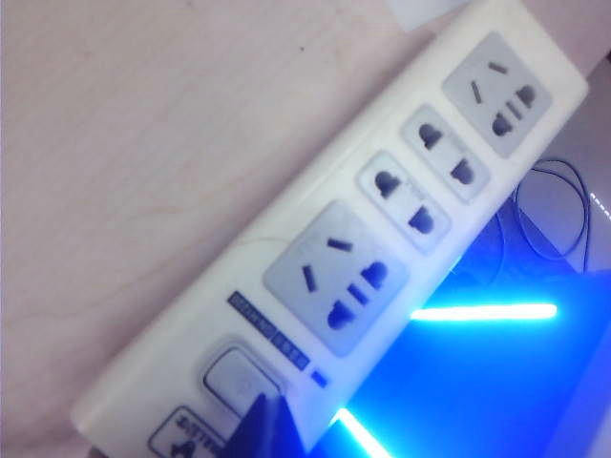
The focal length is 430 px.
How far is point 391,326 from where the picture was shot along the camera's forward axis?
0.130m

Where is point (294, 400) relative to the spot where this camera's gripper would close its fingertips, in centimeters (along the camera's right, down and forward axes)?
(0.4, 0.9, 2.4)

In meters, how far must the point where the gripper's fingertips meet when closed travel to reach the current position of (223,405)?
0.025

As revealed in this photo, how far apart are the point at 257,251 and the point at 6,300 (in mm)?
81

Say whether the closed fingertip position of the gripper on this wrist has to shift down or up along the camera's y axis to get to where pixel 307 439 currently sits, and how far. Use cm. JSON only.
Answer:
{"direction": "down", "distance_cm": 2.0}

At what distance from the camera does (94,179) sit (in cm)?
14.4

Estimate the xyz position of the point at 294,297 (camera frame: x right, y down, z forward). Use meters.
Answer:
(-0.005, 0.019, 0.122)

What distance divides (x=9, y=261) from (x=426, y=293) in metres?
0.129

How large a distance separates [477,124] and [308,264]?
7.6 centimetres

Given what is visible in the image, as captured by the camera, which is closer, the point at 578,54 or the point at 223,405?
the point at 223,405

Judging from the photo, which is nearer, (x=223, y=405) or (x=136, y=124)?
(x=223, y=405)

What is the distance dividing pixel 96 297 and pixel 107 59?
8.1cm

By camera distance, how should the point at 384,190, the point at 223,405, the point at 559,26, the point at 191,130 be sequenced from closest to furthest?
the point at 223,405 → the point at 384,190 → the point at 191,130 → the point at 559,26

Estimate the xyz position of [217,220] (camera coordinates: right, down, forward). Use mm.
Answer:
(-34, -3, 154)

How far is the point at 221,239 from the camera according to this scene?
15.3 cm

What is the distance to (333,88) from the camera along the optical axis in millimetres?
173

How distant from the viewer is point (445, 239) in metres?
0.138

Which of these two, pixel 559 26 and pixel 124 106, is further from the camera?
pixel 559 26

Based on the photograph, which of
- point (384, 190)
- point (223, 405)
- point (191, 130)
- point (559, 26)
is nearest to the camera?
point (223, 405)

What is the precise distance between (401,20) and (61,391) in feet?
0.616

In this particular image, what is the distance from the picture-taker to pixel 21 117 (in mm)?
140

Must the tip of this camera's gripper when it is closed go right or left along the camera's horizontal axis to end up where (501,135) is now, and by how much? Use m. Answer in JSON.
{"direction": "right", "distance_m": 0.074}

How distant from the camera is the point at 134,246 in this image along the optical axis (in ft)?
0.476

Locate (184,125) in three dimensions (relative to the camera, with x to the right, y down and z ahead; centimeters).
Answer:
(-4.6, -3.7, 15.4)

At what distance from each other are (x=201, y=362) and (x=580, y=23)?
23.6 centimetres

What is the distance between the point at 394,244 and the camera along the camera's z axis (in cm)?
13.3

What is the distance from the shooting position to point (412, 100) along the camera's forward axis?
5.54 inches
